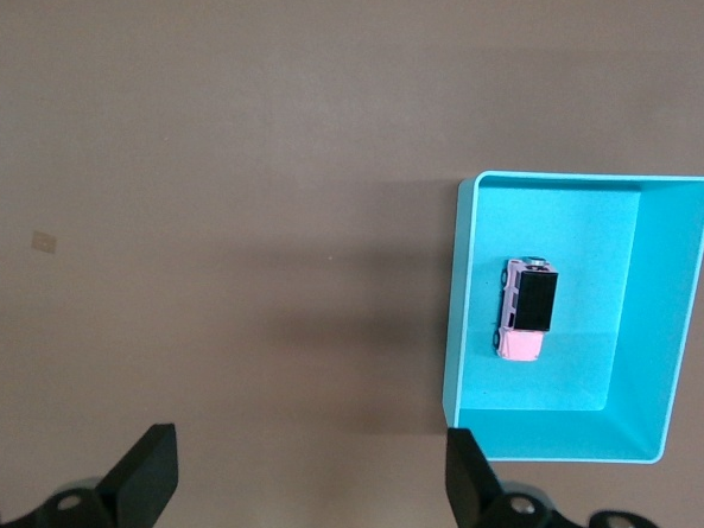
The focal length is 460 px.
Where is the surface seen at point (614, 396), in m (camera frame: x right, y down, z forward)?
(0.342, 0.173, 0.595)

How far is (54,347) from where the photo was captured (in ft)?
1.903

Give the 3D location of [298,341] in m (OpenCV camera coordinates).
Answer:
(-0.068, 0.099, 0.585)

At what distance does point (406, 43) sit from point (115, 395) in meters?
0.568

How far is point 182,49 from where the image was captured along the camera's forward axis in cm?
51.5

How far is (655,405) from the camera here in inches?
20.78

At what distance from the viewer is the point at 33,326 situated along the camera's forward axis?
0.574 meters

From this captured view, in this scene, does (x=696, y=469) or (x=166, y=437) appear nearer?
(x=166, y=437)

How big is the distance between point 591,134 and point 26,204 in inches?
26.73

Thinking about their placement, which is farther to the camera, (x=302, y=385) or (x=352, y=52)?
(x=302, y=385)

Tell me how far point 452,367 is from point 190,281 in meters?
0.335

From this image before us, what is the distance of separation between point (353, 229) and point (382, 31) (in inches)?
8.87

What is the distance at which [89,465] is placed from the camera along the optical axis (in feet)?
2.013

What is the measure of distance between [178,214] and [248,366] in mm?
210

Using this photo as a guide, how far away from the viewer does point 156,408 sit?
1.965ft

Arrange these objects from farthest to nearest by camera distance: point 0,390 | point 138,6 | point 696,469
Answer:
point 696,469 > point 0,390 > point 138,6

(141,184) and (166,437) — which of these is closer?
(166,437)

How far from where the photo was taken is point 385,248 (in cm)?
56.4

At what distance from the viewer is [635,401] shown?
55.7 cm

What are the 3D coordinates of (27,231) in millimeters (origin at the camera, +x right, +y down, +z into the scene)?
(-396, -39, 551)

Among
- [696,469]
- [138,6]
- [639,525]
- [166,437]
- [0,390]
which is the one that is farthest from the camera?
[696,469]

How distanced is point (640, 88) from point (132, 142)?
593mm

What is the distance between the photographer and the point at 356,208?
1.817 feet
